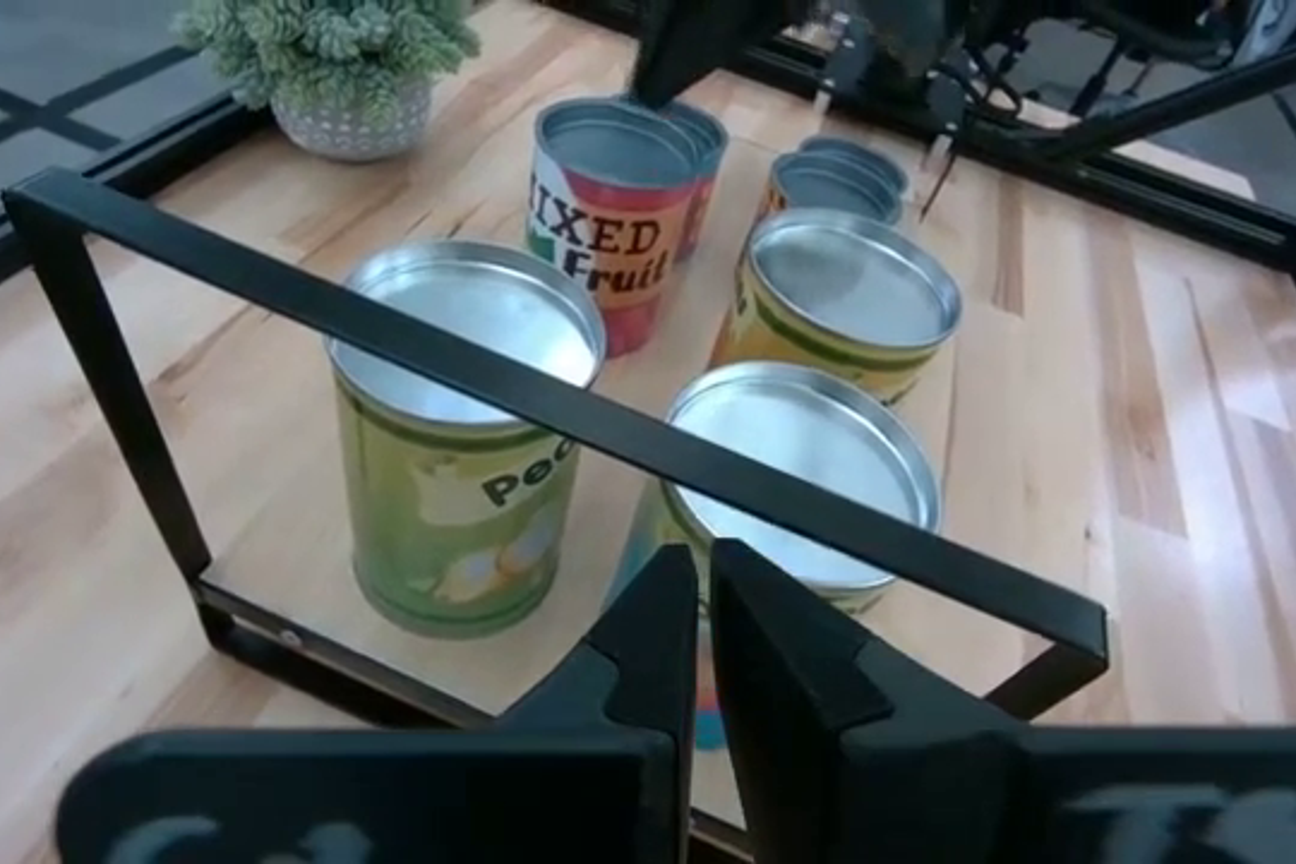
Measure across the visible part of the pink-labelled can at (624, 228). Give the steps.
True size: about 6.1 cm
Edges: (529, 220), (684, 234)
Size in pixels = sqrt((684 - 529)^2 + (234 - 220)^2) = 156 px
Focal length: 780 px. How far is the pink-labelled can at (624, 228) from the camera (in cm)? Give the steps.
Distance from the camera = focal length * true size / size in pixels = 780 * 6.1 / 156 = 30.5 cm
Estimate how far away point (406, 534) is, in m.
0.205
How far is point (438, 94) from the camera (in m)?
0.557
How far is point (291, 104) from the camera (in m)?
0.422
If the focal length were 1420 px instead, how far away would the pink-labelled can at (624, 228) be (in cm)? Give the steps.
Distance from the camera = focal length * true size / size in pixels = 1420 * 6.1 / 156 = 55.5 cm
